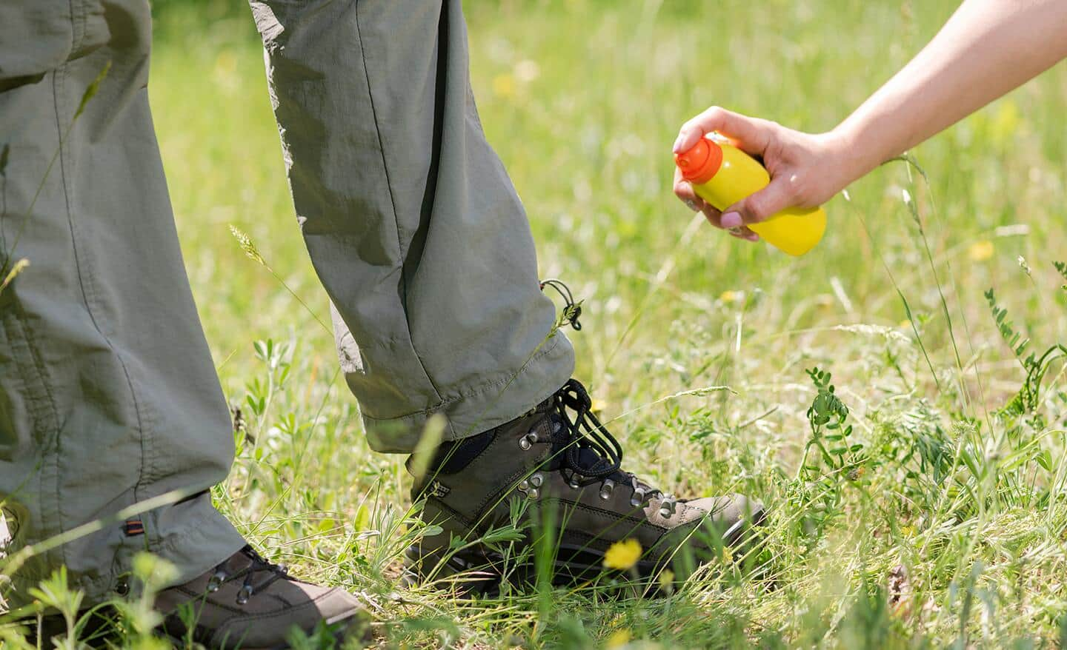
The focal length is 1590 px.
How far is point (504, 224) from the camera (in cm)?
126.6
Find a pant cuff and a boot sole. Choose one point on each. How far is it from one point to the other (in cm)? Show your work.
Pant cuff: at (480, 402), depth ≈ 125.2 cm
Boot sole: at (562, 567), depth ≈ 130.4 cm
Offset across the image ≈ 15.3 cm
Depth offset = 130.4 − 125.2 = 5.2 cm
Total distance = √(offset across the image² + depth offset²) = √(15.3² + 5.2²) = 16.2 cm
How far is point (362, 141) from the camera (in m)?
1.20
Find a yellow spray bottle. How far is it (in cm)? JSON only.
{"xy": [742, 181], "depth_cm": 137.1}
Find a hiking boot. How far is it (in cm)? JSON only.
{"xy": [560, 501], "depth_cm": 130.1}
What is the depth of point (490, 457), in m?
1.28
